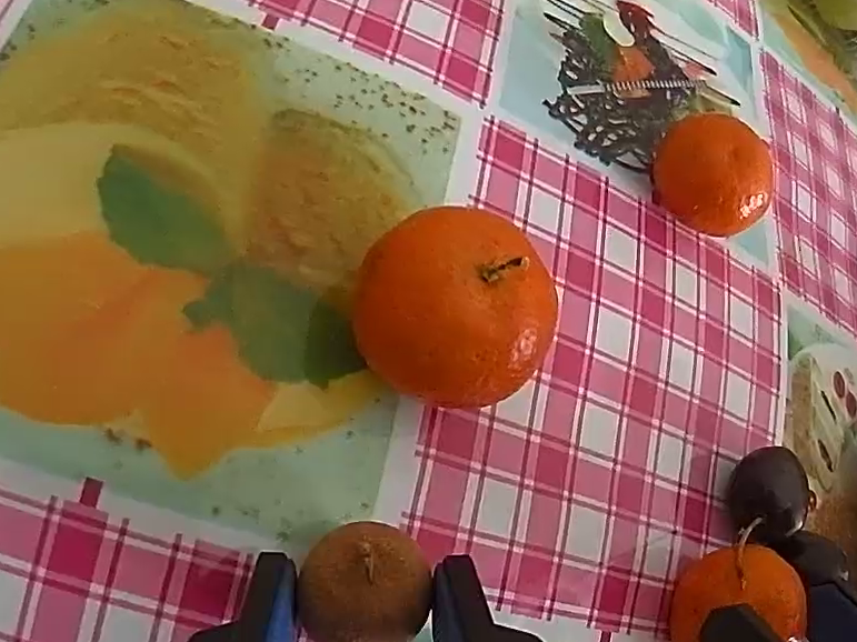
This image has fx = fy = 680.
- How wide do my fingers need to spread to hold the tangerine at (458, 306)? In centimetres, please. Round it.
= 4
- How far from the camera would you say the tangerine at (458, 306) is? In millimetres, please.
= 118
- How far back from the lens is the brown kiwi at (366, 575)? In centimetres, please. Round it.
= 11
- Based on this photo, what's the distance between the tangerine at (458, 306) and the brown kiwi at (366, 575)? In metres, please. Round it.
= 0.05
